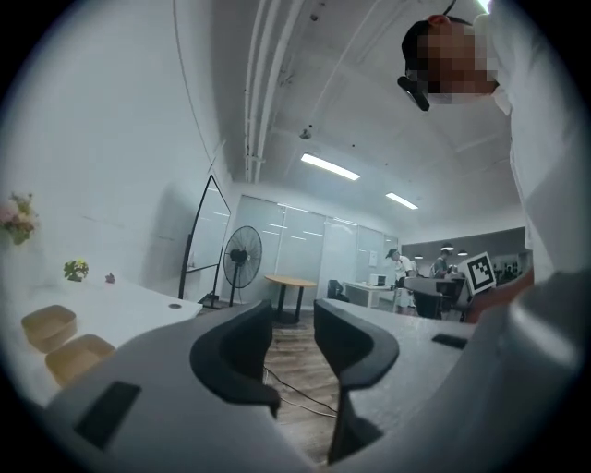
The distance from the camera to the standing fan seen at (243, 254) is 1.84 m.
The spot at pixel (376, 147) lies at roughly 2.73 m from the camera.
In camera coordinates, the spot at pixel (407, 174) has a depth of 3.23 m.
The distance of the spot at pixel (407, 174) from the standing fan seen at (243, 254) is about 4.79 m.
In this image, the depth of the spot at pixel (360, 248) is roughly 4.11 m.
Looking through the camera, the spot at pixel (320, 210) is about 3.96 m away.
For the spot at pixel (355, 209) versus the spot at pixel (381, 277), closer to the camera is the spot at pixel (381, 277).
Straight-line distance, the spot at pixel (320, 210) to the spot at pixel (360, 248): 1.76 m.
